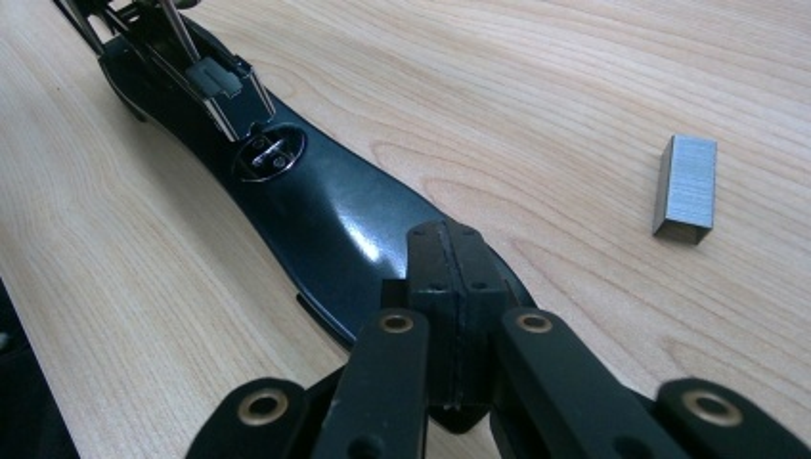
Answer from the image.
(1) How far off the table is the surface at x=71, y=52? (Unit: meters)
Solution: 0.000
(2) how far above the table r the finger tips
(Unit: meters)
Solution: 0.021
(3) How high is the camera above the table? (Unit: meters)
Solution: 0.119
